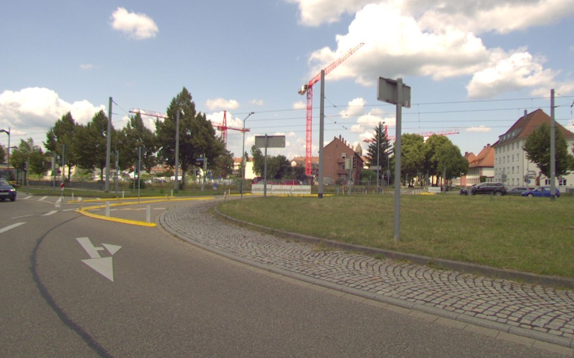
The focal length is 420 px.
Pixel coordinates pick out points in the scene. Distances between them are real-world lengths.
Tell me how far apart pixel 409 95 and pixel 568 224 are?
19.2 ft

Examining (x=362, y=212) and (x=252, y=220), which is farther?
(x=362, y=212)

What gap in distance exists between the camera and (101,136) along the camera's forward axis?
76.1m

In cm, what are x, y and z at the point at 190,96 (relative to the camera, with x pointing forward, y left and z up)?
(6329, 1455, 1217)

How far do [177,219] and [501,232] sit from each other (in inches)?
379

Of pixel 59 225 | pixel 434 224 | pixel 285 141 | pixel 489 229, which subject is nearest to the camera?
pixel 489 229

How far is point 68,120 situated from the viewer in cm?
7850

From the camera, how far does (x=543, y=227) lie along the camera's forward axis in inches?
407

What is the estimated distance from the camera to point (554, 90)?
3285 cm

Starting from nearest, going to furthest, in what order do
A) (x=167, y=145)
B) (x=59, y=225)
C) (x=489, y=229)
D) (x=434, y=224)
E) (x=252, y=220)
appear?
(x=489, y=229), (x=434, y=224), (x=252, y=220), (x=59, y=225), (x=167, y=145)

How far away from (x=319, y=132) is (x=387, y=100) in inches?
796

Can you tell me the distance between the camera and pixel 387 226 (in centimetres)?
1054

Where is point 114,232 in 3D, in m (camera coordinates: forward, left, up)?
(11.44, 4.66, -1.40)

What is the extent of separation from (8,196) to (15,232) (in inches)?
844

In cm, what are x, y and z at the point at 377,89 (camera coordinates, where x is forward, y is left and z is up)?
(798, -173, 167)

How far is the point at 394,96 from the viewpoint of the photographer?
847 centimetres

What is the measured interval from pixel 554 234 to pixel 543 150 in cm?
6772

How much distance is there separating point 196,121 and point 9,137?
25895 millimetres

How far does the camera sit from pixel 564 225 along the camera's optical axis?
1054 cm

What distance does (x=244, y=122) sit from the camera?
55.7 metres

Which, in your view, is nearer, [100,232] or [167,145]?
[100,232]

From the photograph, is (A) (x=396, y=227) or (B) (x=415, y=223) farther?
(B) (x=415, y=223)

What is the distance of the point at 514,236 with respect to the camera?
8.99 meters
